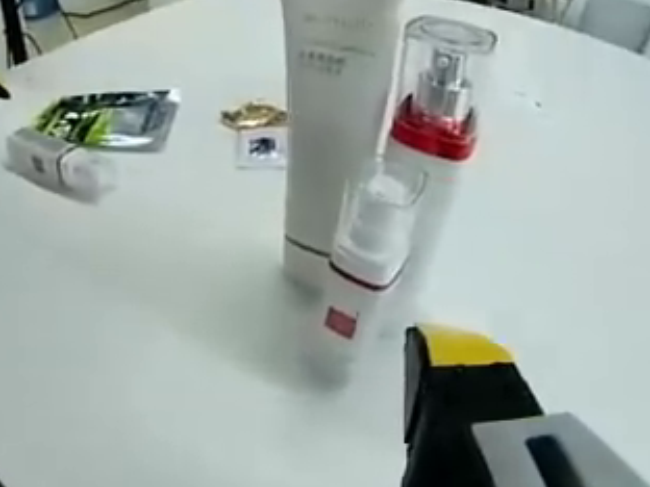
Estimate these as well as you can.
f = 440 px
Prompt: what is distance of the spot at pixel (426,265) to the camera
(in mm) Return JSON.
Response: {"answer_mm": 222}

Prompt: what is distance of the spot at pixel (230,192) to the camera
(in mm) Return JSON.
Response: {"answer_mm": 340}

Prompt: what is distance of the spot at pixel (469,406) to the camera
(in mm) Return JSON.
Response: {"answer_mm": 86}

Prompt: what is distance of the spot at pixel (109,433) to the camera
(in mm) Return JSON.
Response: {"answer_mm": 189}

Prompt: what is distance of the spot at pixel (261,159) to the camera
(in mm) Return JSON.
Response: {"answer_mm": 376}

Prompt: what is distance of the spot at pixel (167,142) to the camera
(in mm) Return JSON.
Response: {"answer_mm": 384}

